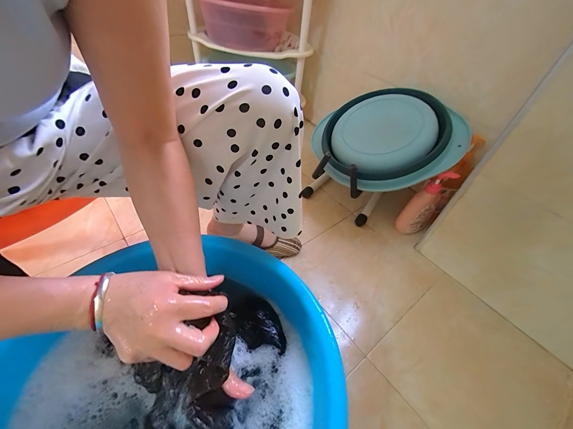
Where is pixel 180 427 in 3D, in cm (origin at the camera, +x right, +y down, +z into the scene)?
(-11.1, 22.3, 27.5)

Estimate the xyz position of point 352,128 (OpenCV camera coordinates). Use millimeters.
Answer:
(192, -251, 768)

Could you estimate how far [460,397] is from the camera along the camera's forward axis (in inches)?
20.37

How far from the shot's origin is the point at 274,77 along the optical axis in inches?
12.87

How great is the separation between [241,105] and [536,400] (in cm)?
76.9

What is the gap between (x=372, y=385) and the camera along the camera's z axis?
1.704ft

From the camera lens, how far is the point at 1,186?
0.307m

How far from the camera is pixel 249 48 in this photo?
880 mm

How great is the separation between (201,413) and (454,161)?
2.333 feet

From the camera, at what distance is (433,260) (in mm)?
737

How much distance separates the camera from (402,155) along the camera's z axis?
2.367ft

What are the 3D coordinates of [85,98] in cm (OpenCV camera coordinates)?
(-27.6, -16.0, 36.0)

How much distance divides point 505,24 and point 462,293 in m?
0.587

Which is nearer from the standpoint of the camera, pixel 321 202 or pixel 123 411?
pixel 123 411

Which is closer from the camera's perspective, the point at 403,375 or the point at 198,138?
the point at 198,138

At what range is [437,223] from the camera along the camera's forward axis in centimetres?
68.3

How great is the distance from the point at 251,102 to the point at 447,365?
645 millimetres

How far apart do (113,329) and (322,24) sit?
1.098 metres

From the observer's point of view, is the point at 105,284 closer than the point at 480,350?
Yes

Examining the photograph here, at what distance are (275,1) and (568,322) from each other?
1.323 metres

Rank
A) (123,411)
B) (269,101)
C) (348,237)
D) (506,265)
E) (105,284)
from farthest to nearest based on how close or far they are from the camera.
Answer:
1. (348,237)
2. (506,265)
3. (123,411)
4. (269,101)
5. (105,284)

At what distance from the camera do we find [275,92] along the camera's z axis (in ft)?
1.052

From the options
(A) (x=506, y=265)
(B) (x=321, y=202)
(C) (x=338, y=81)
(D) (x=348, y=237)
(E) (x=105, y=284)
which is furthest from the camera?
(C) (x=338, y=81)
